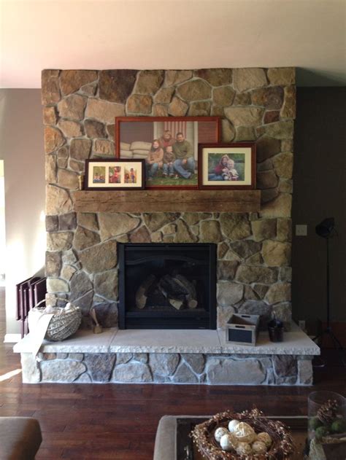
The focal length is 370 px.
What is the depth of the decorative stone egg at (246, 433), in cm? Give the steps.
Edge pixels: (236, 424), (253, 441)
Real size ≈ 8.6 cm
Size in the image = sqrt((253 - 236)^2 + (441 - 424)^2) = 24 px
Distance from the camera = focal length * real size / size in the image = 370 * 8.6 / 24 = 132.6 cm
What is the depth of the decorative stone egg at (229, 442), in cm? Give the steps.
Edge pixels: (219, 442), (237, 442)
Real size ≈ 6.3 cm
Size in the image = 237 - 219 = 18 px
Distance from the camera = focal length * real size / size in the image = 370 * 6.3 / 18 = 129.5 cm
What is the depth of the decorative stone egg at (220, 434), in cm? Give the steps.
Edge pixels: (226, 428), (215, 440)
Real size ≈ 6.0 cm
Size in the image = sqrt((226 - 215)^2 + (440 - 428)^2) = 16 px
Distance from the camera = focal length * real size / size in the image = 370 * 6.0 / 16 = 138.8 cm
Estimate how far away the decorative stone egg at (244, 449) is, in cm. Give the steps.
Edge pixels: (235, 449), (252, 450)
Real size ≈ 5.7 cm
Size in the image = sqrt((252 - 235)^2 + (450 - 449)^2) = 17 px
Distance from the camera = focal length * real size / size in the image = 370 * 5.7 / 17 = 124.1 cm
